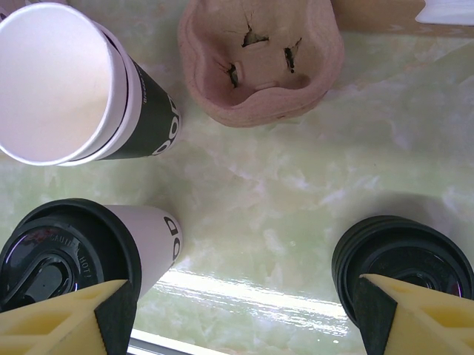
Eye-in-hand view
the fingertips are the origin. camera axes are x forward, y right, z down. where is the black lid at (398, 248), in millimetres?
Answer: (98, 105, 10)
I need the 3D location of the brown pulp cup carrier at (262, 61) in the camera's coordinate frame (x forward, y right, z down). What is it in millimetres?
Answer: (231, 19, -94)
